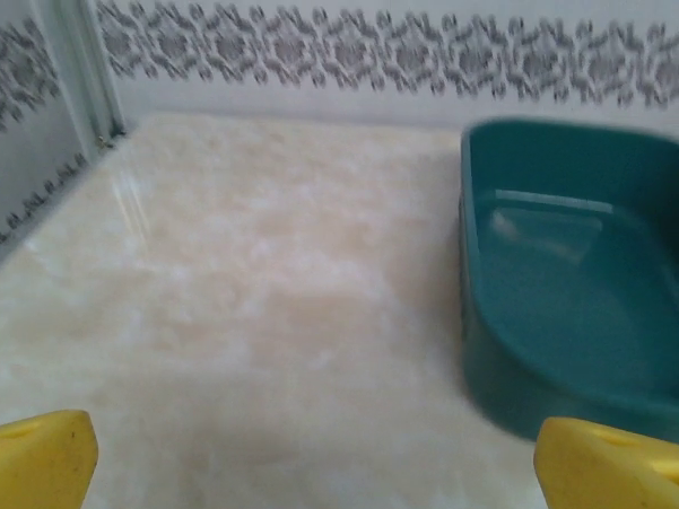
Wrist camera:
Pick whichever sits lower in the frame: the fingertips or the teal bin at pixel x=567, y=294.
the fingertips
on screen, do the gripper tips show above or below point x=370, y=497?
above
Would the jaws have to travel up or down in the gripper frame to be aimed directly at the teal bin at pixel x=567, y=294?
down
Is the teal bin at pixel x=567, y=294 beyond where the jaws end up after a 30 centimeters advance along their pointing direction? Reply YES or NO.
NO
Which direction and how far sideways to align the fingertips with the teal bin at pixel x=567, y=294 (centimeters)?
16.1 centimeters to the right
